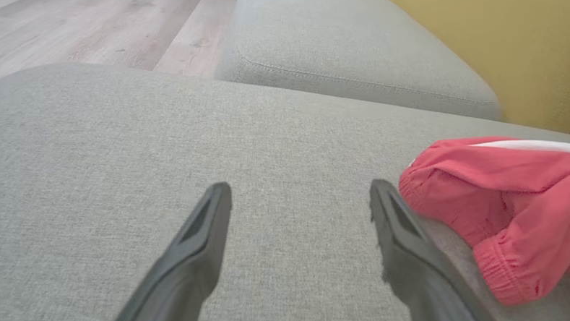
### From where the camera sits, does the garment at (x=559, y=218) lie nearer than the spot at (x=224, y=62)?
Yep.

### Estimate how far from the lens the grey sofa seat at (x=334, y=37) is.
Approximately 68.1cm.

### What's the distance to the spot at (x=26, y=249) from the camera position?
Approximately 20.1cm.

